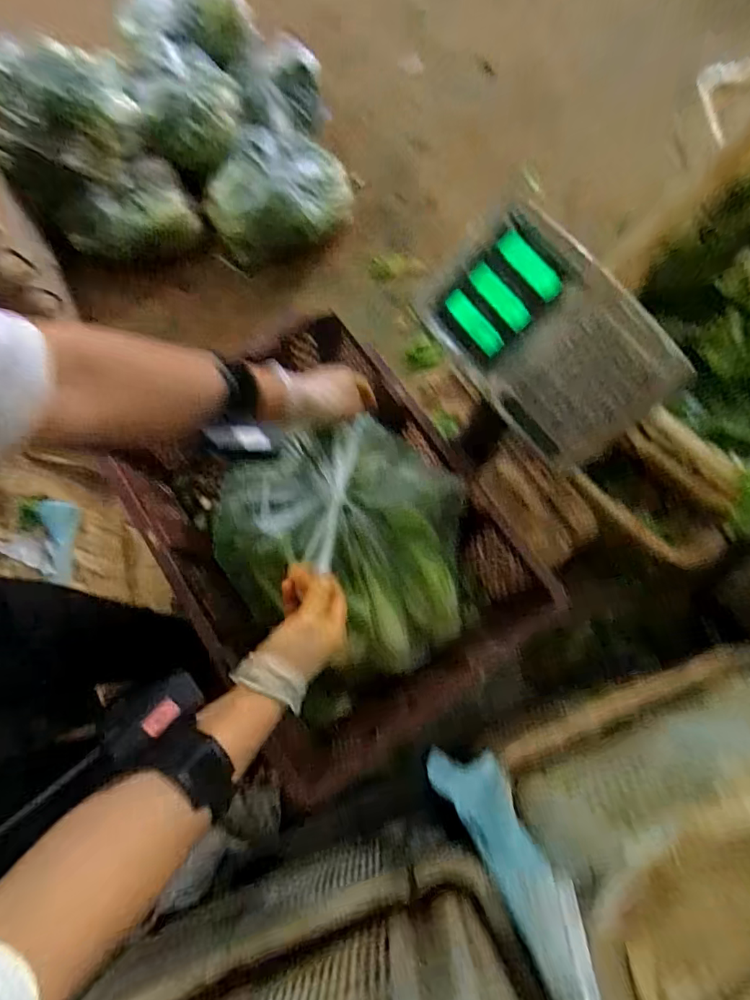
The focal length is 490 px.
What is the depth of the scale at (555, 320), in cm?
47.5
